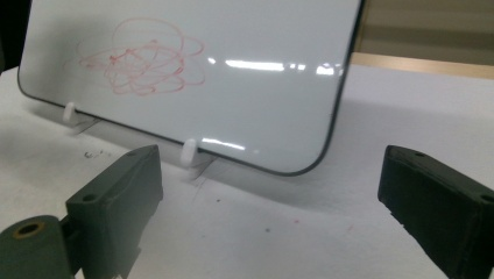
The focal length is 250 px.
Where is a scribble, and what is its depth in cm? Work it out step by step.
Position in the image: (143, 64)
Edges: (139, 19), (141, 94)
Size in pixels = √((141 − 139)² + (94 − 19)²) = 75 px
Actual size ≈ 7.6 cm
Depth = focal length × actual size / size in pixels = 250 × 7.6 / 75 = 25.3 cm
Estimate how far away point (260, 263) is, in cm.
16.3
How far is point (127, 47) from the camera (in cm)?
25.1
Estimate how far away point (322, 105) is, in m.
0.175
